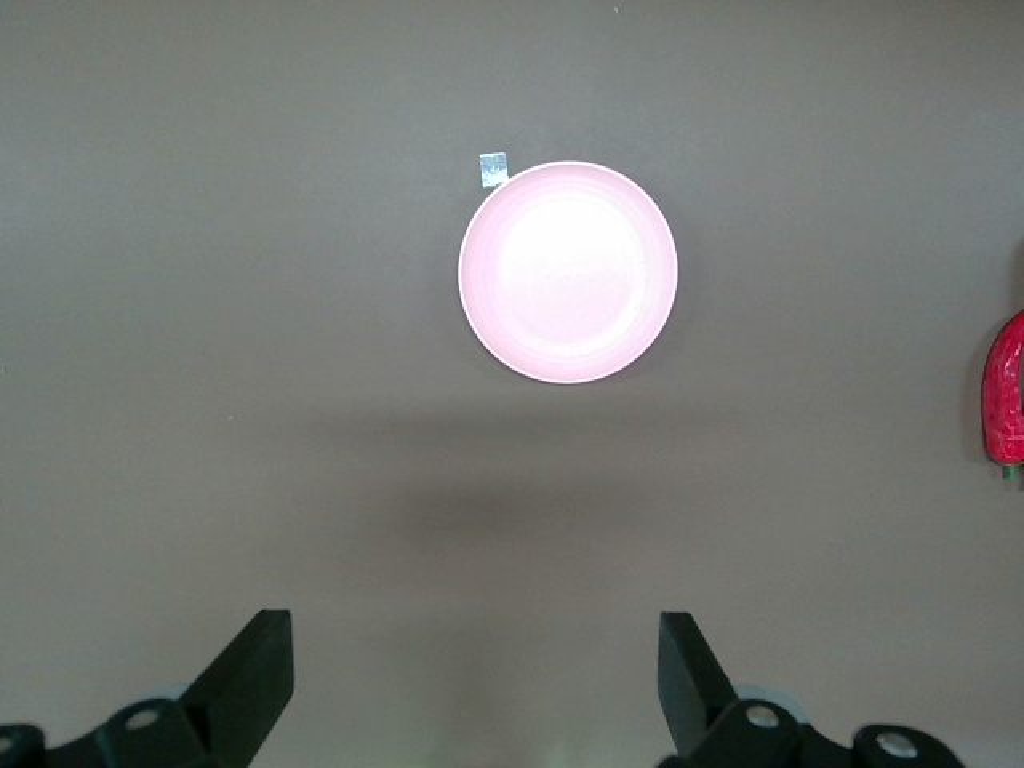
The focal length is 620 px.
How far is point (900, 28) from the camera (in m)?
0.54
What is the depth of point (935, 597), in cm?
64.4
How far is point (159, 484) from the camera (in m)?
0.62
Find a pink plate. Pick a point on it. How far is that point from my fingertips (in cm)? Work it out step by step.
Where the fingertips would meet: pixel (478, 625), depth: about 16.4 cm
Pink plate: pixel (568, 272), depth: about 57.6 cm
Forward = object depth - fingertip depth = 57.6 - 16.4 = 41.2 cm
Right of the fingertips: about 5.8 cm
Down from the fingertips: about -17.2 cm
Distance = sqrt(forward^2 + right^2 + down^2) = sqrt(41.2^2 + 5.8^2 + (-17.2)^2) = 45.0 cm
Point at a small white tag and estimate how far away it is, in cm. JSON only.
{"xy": [493, 165], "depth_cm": 56.3}
